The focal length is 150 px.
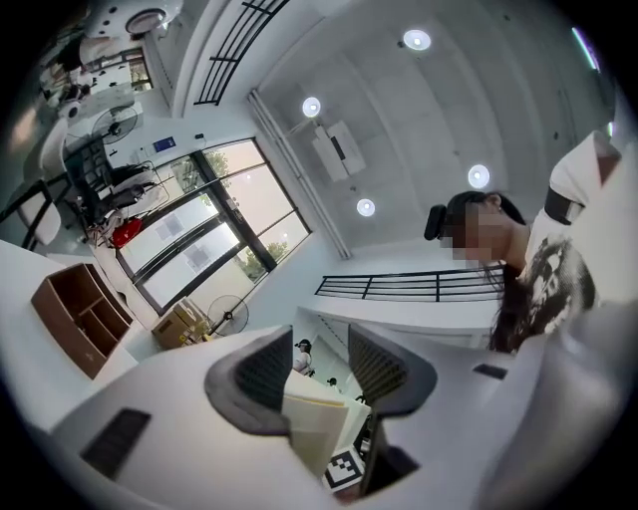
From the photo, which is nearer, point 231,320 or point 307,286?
point 231,320

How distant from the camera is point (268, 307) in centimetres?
322.1

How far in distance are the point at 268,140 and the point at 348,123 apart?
7.751 feet

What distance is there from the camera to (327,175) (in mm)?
4709

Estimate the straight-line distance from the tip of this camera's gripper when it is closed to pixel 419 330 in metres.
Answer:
2.780

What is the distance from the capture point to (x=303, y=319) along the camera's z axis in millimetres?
3862

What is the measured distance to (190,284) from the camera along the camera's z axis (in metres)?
2.343

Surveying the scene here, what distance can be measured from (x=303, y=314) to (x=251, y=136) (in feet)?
17.381

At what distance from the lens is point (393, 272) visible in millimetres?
3383

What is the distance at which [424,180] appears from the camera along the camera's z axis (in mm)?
3510

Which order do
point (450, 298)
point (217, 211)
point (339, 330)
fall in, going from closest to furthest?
point (450, 298)
point (217, 211)
point (339, 330)

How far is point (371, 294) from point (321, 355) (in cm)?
270.5

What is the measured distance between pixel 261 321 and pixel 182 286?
5.821 feet

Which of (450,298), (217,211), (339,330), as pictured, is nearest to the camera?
(450,298)

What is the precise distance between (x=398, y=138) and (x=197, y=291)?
600.2cm

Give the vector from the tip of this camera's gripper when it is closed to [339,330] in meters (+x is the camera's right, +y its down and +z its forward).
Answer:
(0.585, 2.248, 3.962)

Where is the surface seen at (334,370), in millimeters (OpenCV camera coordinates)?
(536, 4157, 4439)

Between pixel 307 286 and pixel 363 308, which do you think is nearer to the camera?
pixel 363 308

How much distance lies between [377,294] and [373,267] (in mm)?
1038

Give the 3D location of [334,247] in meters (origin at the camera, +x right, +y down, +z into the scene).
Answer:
(0.542, -0.151, 5.273)

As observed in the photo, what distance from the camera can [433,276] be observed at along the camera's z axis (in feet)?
8.484

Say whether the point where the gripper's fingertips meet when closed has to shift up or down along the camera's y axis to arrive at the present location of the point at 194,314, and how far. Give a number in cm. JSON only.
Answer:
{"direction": "down", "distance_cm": 97.9}

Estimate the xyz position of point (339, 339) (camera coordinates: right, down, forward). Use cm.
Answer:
(68.1, 294.5, 459.6)

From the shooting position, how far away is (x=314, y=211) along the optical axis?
4.612 metres

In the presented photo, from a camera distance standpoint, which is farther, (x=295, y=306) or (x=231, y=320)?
(x=295, y=306)

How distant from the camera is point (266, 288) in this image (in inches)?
129.60

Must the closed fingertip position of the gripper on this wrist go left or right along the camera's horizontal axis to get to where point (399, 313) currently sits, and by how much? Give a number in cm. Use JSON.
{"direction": "right", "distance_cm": 136.4}
